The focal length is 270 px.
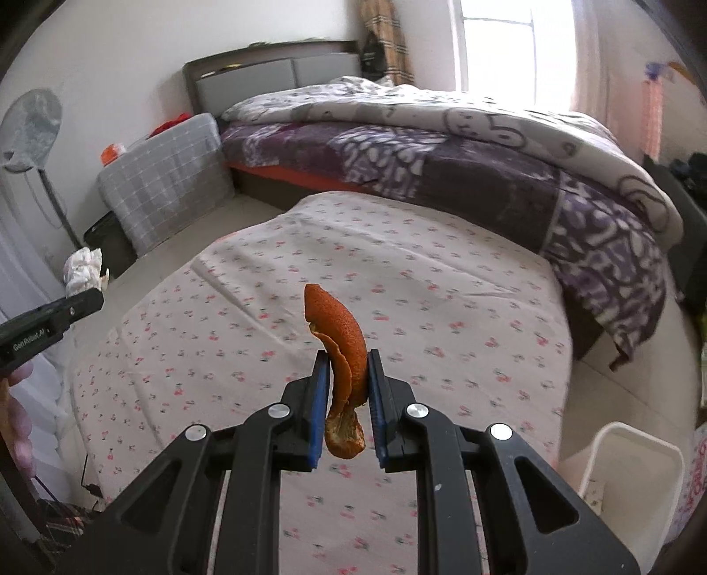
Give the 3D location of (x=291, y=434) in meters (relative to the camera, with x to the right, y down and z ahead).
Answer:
(-0.017, 0.042, 0.072)

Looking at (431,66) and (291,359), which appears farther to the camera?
(431,66)

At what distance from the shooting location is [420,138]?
54.5 cm

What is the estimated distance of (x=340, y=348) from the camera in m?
0.112

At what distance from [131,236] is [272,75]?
1376mm

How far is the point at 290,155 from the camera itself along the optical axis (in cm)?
78.5

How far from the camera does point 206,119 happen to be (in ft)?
3.344

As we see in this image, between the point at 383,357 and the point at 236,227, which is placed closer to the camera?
the point at 383,357

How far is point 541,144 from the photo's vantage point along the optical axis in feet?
1.286

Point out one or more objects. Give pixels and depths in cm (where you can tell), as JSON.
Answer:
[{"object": "curled orange peel", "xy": [340, 349], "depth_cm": 11.2}, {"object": "white bin", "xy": [632, 469]}]

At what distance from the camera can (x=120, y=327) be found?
360 mm

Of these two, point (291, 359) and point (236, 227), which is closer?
point (291, 359)

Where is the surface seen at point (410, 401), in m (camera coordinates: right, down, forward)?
(0.022, 0.037, 0.087)

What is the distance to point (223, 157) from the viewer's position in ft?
3.895

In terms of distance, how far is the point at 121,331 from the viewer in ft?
1.162

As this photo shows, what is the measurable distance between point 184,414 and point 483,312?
1.213ft

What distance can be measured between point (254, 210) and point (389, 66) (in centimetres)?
190.5

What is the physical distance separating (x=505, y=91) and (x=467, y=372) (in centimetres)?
261.4
